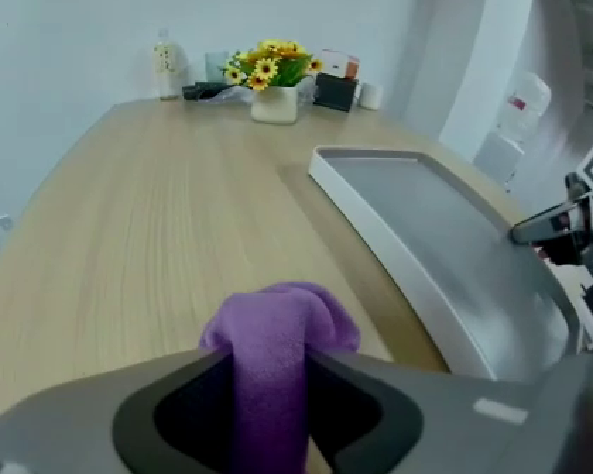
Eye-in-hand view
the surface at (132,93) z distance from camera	49.6 cm
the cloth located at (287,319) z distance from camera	9.2 cm
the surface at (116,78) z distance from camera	43.7 cm
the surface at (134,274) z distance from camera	13.9 cm
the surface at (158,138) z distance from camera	31.5 cm
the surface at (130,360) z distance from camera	9.6 cm
